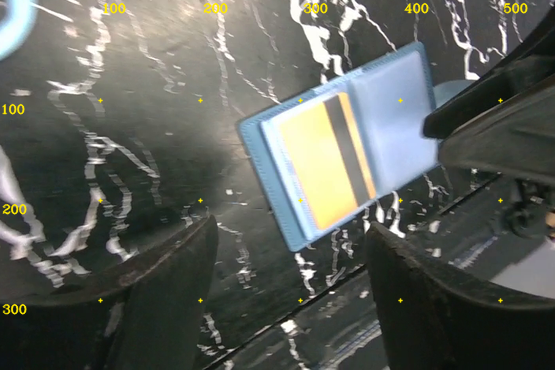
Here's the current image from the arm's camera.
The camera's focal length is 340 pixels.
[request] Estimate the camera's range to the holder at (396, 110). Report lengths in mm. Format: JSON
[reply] {"result_mm": 257}
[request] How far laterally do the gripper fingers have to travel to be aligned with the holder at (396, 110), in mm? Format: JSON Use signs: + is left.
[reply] {"left_mm": -79}
